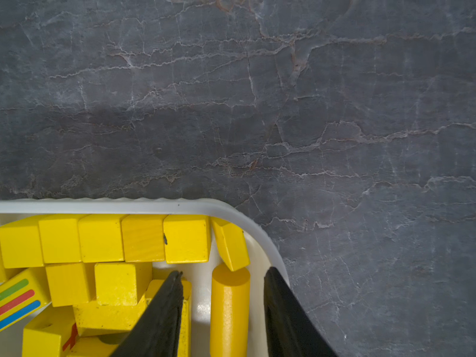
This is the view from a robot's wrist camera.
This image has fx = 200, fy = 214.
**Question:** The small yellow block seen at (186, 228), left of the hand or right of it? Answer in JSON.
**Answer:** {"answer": "left"}

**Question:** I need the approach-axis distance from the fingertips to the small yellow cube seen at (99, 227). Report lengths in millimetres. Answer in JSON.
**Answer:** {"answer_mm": 49}

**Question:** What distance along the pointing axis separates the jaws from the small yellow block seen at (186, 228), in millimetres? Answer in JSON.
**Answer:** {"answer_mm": 48}

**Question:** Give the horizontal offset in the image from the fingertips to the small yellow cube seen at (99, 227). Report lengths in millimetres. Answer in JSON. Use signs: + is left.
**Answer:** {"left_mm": 88}

